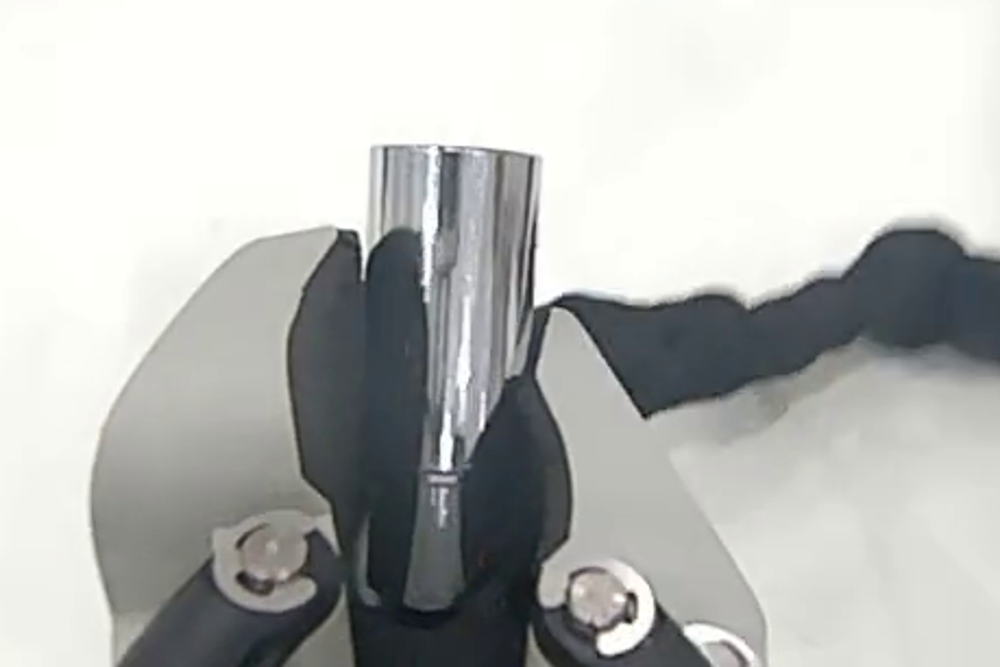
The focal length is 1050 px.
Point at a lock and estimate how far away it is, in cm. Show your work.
Pixel: (449, 308)
Edges: (430, 611), (456, 148)
Size in pixels = sqrt((456 - 430)^2 + (611 - 148)^2) = 464 px
True size ≈ 5.3 cm
Depth = focal length * true size / size in pixels = 1050 * 5.3 / 464 = 12.0 cm
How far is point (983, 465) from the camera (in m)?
0.210
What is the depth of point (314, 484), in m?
0.100
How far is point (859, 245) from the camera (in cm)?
23.7
